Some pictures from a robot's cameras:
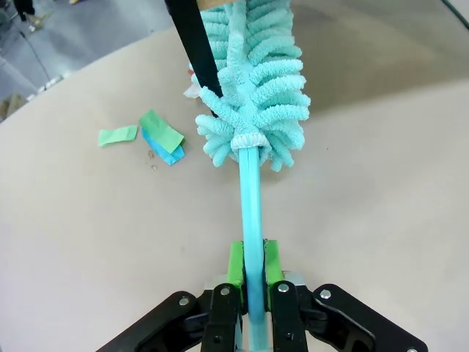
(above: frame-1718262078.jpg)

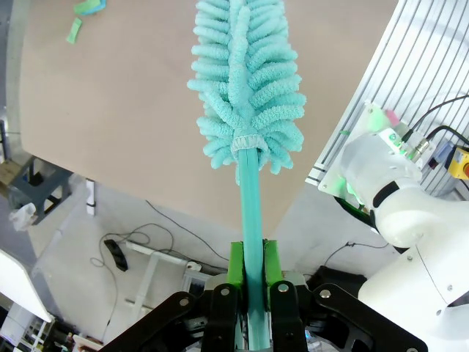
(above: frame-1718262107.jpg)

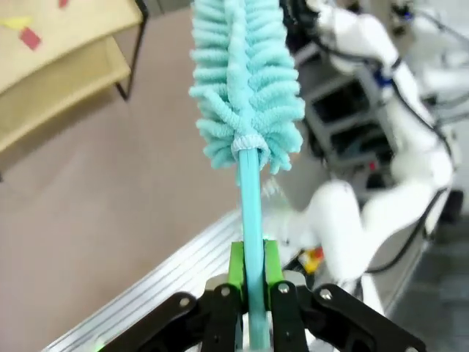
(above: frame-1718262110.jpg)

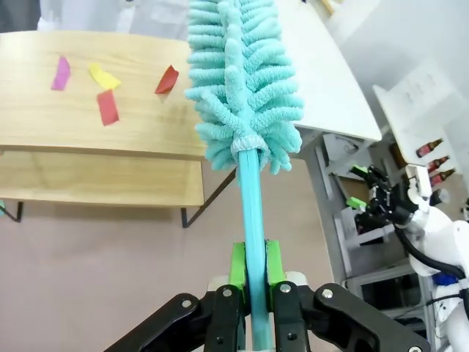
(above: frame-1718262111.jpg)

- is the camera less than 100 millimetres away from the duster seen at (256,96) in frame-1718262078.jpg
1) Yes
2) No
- 2
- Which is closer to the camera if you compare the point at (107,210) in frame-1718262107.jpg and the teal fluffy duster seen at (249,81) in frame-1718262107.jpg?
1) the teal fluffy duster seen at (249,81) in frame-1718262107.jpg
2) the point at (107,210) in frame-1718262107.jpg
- 1
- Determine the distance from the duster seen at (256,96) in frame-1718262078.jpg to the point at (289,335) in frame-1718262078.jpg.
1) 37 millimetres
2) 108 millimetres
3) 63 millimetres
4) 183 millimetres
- 2
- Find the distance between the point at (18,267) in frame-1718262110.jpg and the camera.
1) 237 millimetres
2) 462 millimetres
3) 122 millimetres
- 2
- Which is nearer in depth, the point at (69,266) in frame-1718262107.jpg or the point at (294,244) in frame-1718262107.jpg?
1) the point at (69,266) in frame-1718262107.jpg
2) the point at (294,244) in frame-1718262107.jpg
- 2
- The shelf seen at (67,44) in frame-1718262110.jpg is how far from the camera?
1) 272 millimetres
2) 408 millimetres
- 1
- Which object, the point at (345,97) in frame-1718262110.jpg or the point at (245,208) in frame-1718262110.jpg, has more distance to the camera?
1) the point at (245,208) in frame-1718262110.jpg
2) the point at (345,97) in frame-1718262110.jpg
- 2
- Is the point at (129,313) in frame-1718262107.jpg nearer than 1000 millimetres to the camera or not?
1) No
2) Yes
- 1
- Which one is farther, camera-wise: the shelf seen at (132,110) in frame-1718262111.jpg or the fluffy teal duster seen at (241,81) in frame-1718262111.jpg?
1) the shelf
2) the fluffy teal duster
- 1
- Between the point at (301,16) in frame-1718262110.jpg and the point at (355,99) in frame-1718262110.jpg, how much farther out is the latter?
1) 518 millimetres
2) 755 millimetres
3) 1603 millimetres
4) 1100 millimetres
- 3
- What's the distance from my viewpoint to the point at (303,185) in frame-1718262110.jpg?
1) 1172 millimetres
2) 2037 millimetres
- 2
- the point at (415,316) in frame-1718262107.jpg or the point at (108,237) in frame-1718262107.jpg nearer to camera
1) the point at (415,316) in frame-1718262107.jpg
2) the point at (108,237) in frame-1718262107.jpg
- 1
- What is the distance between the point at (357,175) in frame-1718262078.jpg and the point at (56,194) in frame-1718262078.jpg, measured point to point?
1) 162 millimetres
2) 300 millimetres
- 2
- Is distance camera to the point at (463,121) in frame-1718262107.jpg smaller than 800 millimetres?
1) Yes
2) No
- 1
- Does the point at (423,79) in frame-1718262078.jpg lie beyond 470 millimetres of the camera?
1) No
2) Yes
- 1
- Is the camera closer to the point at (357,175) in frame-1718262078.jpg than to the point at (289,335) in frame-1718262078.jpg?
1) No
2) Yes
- 1
